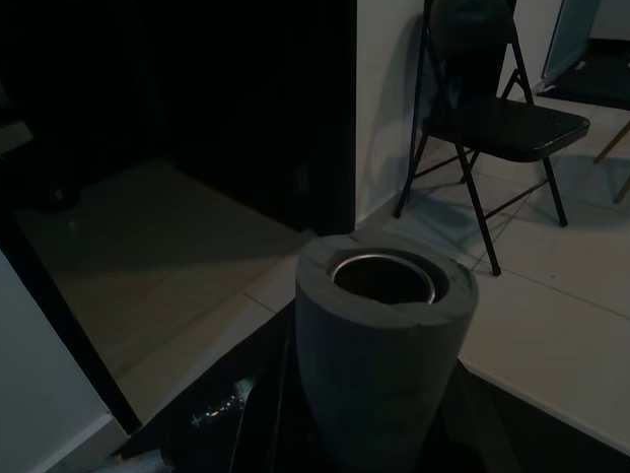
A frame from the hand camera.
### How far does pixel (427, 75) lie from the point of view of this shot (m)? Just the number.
1.317

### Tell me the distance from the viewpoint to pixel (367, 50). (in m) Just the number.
1.022

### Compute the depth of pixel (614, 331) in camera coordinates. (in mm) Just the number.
1011

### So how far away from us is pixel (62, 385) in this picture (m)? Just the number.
0.719

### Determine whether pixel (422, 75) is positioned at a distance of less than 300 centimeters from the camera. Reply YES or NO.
YES

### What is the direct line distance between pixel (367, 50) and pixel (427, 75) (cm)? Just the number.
37.8

